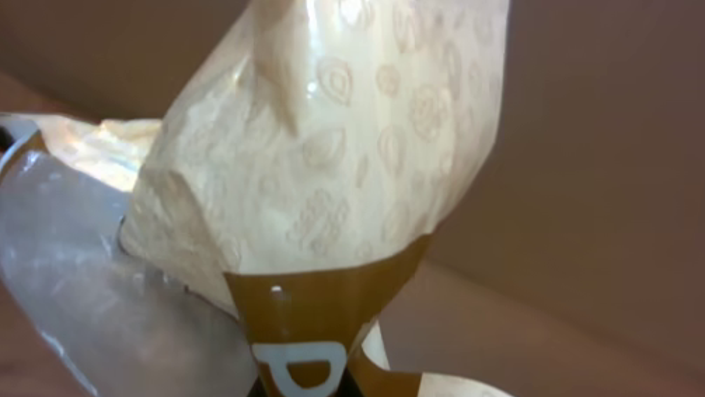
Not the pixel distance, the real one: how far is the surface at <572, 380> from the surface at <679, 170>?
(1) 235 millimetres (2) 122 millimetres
(1)

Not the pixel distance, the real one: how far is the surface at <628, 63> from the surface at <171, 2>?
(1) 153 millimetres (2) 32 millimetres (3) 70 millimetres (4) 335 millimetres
(4)

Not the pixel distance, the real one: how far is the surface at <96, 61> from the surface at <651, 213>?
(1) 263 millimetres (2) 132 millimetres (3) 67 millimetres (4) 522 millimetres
(4)

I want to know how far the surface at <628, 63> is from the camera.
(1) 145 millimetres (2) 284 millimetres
(2)

